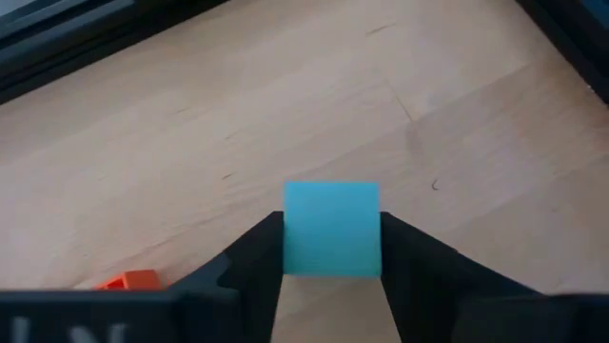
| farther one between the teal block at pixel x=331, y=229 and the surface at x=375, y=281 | the surface at x=375, y=281 |
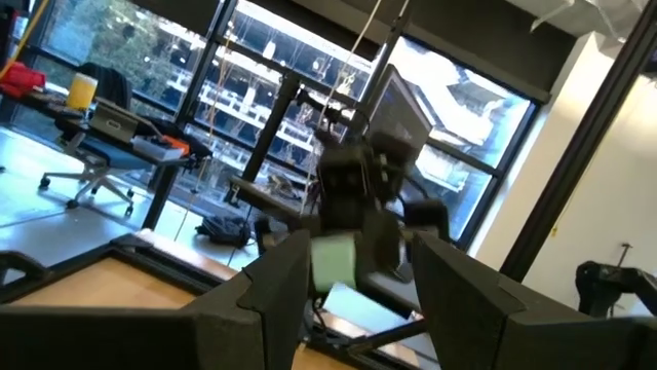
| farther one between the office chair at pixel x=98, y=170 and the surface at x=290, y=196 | the office chair at pixel x=98, y=170 |
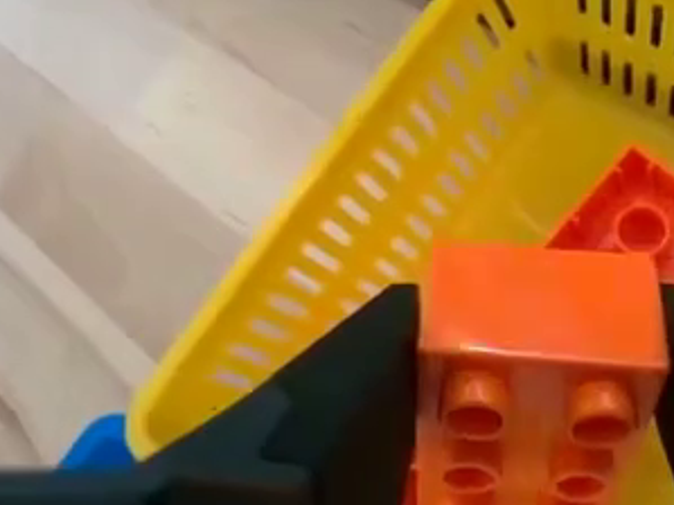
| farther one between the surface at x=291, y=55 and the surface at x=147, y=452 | the surface at x=291, y=55 |
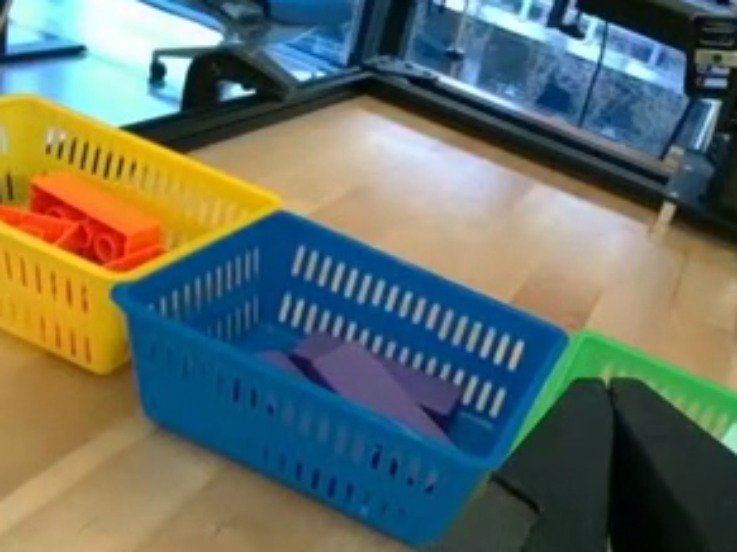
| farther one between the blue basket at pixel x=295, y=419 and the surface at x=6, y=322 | the surface at x=6, y=322 |
